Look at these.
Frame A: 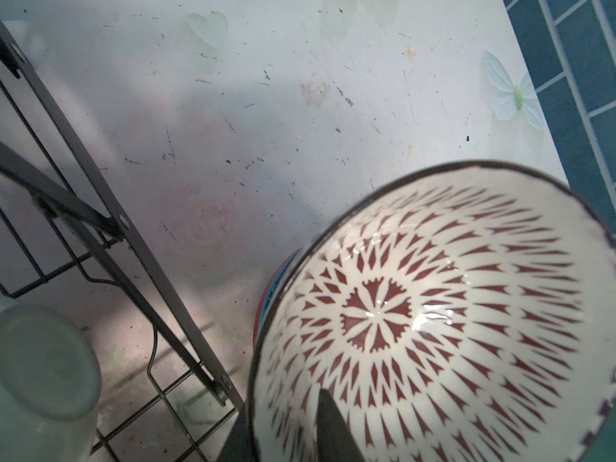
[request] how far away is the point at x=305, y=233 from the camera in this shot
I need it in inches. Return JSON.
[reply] {"result_in": 8.8}
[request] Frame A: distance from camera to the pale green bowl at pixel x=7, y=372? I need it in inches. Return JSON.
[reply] {"result_in": 2.9}
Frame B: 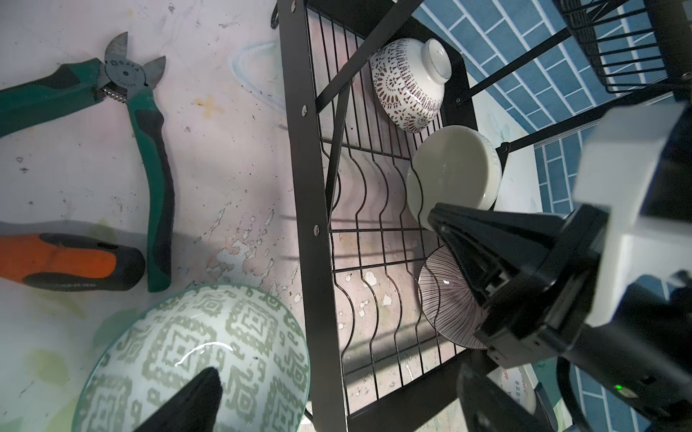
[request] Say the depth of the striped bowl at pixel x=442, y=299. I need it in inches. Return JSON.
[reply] {"result_in": 12.4}
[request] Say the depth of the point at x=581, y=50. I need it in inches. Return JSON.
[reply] {"result_in": 20.4}
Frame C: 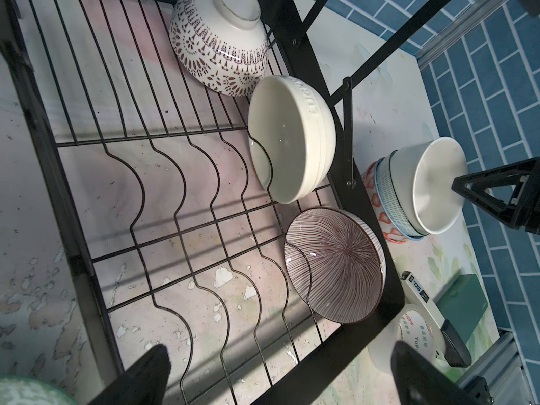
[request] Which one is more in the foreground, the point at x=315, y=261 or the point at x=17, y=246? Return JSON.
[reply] {"result": "point at x=17, y=246"}
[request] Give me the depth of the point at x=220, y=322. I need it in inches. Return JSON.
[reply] {"result_in": 8.8}
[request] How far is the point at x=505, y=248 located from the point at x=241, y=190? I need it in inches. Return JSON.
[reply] {"result_in": 26.8}
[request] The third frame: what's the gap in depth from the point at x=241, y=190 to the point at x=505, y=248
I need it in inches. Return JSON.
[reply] {"result_in": 10.3}
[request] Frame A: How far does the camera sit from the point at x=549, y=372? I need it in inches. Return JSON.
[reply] {"result_in": 3.8}
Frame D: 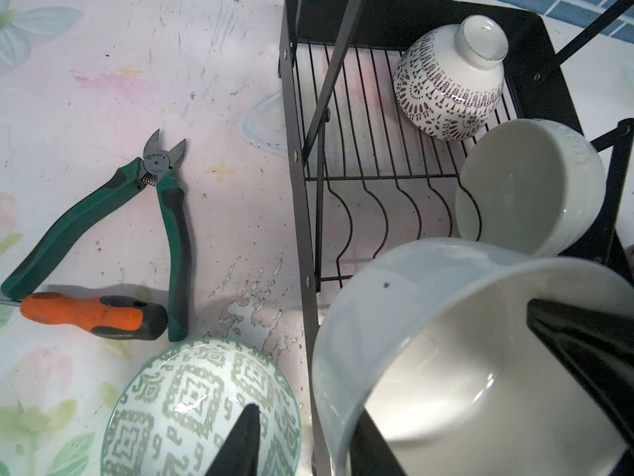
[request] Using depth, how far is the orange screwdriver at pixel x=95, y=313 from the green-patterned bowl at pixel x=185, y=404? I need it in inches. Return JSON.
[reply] {"result_in": 3.6}
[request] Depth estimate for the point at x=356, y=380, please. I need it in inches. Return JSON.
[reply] {"result_in": 2.9}
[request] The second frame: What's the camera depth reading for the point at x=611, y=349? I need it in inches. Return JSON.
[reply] {"result_in": 5.1}
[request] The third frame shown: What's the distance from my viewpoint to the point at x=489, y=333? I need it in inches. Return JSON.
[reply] {"result_in": 18.7}
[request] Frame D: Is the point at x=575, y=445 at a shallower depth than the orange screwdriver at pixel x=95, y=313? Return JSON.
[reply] {"result": true}
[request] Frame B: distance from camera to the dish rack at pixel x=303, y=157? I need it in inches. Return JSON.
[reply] {"result_in": 7.9}
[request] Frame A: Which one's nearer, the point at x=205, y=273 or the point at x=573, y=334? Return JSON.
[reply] {"result": "point at x=573, y=334"}
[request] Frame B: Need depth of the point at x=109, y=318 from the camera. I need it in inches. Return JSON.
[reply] {"result_in": 6.3}
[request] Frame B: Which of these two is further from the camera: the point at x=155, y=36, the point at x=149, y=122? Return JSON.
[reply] {"result": "point at x=155, y=36"}
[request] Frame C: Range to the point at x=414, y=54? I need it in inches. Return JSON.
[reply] {"result_in": 27.5}
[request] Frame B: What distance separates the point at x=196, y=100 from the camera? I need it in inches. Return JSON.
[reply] {"result_in": 8.4}
